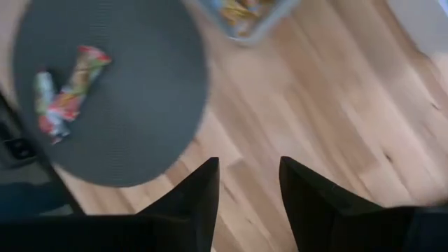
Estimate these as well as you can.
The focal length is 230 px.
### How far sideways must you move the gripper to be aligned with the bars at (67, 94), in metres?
0.272 metres left

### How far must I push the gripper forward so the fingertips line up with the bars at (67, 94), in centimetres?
26.9 centimetres

